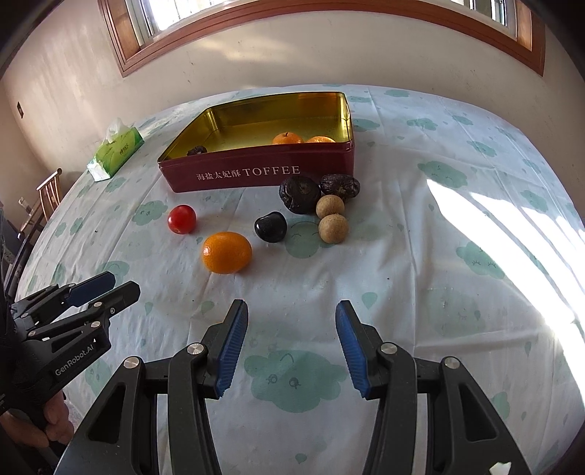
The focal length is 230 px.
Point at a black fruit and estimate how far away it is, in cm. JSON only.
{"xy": [271, 227], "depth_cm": 18.4}
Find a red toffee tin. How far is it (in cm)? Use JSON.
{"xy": [256, 172], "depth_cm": 22.8}
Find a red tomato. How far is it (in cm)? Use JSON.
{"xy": [182, 218], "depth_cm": 20.5}
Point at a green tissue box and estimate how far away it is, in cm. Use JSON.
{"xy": [115, 150], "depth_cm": 35.2}
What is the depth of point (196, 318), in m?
0.166
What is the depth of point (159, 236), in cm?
22.7
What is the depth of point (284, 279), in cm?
17.7
